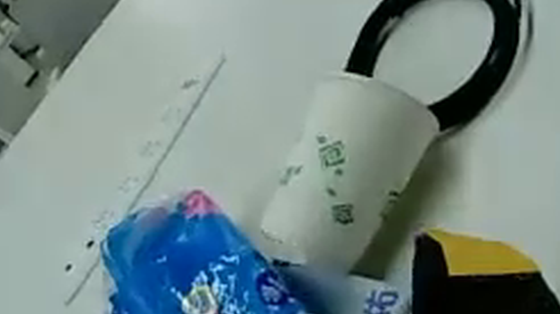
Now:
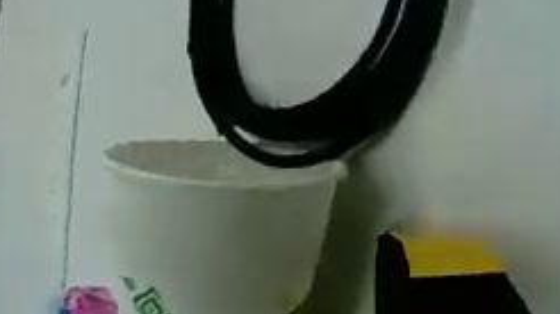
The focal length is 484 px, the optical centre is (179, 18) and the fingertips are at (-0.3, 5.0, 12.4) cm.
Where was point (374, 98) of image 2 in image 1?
[457, 110]
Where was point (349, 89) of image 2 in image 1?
[447, 102]
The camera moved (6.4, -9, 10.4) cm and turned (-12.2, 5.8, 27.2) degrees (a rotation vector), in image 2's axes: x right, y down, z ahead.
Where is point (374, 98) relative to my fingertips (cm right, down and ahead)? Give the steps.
In image 1: (457, 110)
Lens distortion: too large to triangulate
Depth ≈ 13.2 cm
Right of the camera ≈ 5.7 cm
Down from the camera ≈ 2.3 cm
Offset = (right, down, depth) − fingertips = (5.7, 2.3, 13.2) − (-0.3, 5.0, 12.4) = (6.0, -2.7, 0.8) cm
Would the fingertips close on that exact spot? no
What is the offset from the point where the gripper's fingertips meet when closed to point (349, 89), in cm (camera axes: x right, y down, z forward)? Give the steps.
In image 1: (447, 102)
Lens distortion: noticeable, but triangulation still works here
Corrected for the turn = (447, 102) rotated by (12.2, -5.8, -27.2) degrees = (375, -115)
Disparity in y = -115 − 89 = -204 px
Pixels from centre = -115 − 18 = -133 px
Depth = (focal length × move down − pixels from centre × move ahead) / disparity = (484 × (-9) − (-133) × 10.4) / (-204) = (-4356 − (-1383.2)) / (-204) = -2972.8 / (-204) = 14.6 cm
Right of the camera ≈ 5.4 cm
Down from the camera ≈ 2.3 cm
Offset = (right, down, depth) − fingertips = (5.4, 2.3, 14.6) − (-0.3, 5.0, 12.4) = (5.7, -2.7, 2.2) cm
Would the fingertips close on that exact spot? no
